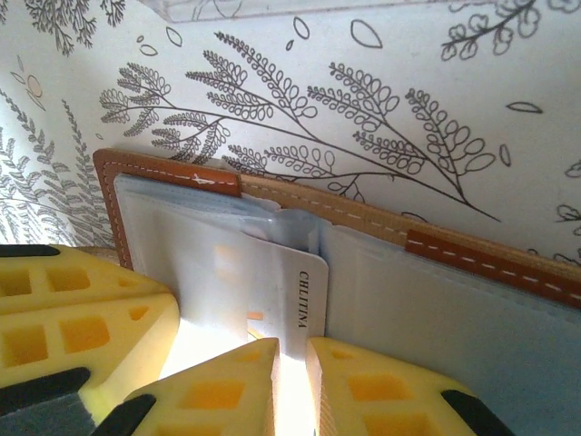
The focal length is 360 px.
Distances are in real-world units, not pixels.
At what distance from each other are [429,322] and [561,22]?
5.6 cm

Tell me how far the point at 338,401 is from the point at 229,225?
0.048 m

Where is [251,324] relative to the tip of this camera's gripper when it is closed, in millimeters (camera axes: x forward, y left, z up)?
(6, 13, 6)

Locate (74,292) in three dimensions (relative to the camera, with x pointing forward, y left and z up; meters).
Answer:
(0.095, 0.059, -0.020)

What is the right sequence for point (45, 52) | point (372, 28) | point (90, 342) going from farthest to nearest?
point (45, 52), point (90, 342), point (372, 28)

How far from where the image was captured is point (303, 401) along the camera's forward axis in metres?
0.102

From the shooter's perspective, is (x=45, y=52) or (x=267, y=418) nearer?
(x=267, y=418)

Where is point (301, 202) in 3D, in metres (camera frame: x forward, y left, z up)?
(0.081, -0.002, 0.004)

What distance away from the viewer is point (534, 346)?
0.213ft

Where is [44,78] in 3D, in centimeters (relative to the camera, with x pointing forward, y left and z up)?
(11.8, 8.4, 4.7)

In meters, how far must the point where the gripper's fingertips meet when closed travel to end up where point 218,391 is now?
0.027

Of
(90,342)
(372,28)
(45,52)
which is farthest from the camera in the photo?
(45,52)

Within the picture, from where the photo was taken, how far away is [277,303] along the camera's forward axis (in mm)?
92

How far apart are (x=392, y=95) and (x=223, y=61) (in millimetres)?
40

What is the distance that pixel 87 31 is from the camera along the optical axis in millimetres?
98

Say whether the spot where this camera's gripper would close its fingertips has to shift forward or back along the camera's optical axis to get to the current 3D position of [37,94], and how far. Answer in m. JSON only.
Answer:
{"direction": "forward", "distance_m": 0.030}

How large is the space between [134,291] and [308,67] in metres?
0.079

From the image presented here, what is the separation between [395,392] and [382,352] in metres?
0.012

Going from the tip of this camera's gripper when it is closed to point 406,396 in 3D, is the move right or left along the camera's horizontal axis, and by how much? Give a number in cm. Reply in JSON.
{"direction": "right", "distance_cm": 2.0}

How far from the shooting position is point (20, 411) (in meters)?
0.066

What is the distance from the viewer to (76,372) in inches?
2.97

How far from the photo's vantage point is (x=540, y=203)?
60mm

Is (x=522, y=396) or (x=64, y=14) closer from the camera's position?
(x=522, y=396)

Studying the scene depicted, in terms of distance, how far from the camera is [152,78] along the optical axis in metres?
0.093

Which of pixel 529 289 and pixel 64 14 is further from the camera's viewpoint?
pixel 64 14

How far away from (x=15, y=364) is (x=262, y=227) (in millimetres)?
61

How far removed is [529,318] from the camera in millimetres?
64
